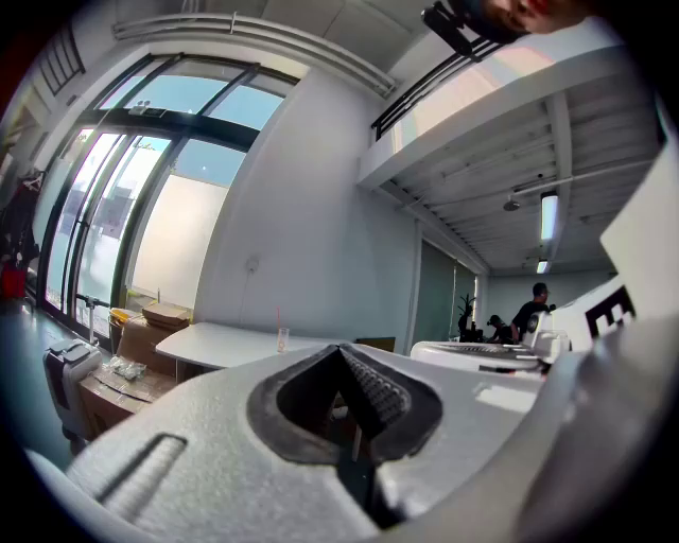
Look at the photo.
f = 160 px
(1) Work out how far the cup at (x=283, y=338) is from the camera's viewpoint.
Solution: About 82.8 cm.
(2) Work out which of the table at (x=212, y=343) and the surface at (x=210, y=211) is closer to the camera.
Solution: The table at (x=212, y=343).
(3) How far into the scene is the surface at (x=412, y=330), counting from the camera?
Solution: About 191.0 cm.
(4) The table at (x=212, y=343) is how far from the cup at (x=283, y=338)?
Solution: About 37.9 cm.
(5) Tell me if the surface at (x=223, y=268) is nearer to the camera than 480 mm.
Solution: No.
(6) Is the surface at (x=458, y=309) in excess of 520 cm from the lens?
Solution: No.
